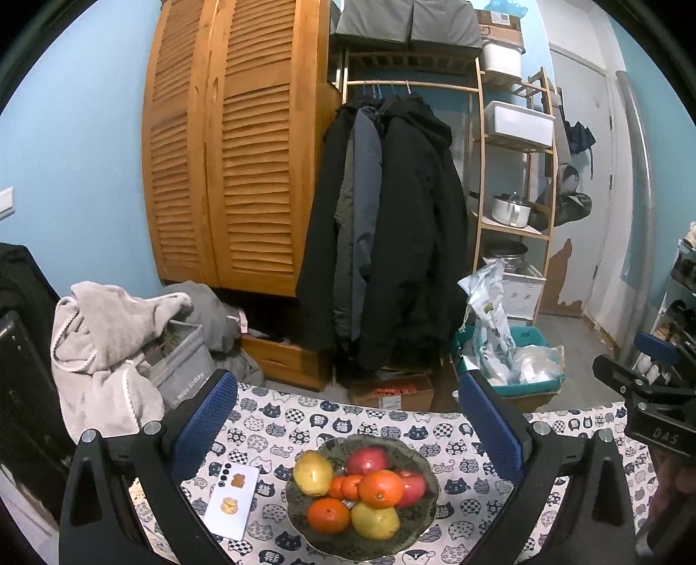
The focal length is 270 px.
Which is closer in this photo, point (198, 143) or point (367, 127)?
point (367, 127)

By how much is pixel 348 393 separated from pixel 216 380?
99.4cm

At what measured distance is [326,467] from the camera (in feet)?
1.160

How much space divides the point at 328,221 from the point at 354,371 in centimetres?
58.8

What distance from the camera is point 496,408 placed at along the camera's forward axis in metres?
0.075

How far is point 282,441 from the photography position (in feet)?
1.504

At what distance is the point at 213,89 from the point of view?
1.939ft

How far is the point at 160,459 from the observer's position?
50 mm

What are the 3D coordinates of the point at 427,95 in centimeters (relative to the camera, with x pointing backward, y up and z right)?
(-85.2, 82.8, 33.9)

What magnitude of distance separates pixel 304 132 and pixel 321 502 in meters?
0.811

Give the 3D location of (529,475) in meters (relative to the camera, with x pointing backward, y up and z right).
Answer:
(-0.045, -0.048, 0.048)

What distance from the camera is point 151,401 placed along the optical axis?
36.4cm

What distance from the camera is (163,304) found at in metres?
0.620

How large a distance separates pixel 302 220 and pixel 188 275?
0.554 metres

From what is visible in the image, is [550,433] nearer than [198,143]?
Yes

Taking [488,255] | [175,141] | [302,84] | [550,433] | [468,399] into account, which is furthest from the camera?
[488,255]

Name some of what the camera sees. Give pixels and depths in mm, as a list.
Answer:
- phone (232, 500): 320 mm
- bowl (424, 471): 358 mm

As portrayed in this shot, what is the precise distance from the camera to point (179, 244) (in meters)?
0.874
